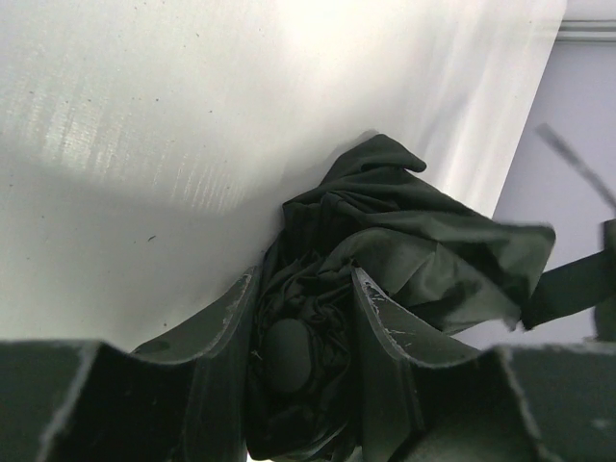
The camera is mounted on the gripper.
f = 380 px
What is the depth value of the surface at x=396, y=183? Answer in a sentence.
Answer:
Along the camera's viewing axis, the surface at x=396, y=183 is 19.0 cm out.
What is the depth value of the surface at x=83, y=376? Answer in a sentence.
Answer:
Along the camera's viewing axis, the surface at x=83, y=376 is 3.3 cm out.
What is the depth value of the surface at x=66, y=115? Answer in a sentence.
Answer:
Along the camera's viewing axis, the surface at x=66, y=115 is 8.2 cm out.
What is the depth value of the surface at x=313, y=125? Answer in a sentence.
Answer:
Along the camera's viewing axis, the surface at x=313, y=125 is 15.8 cm out.
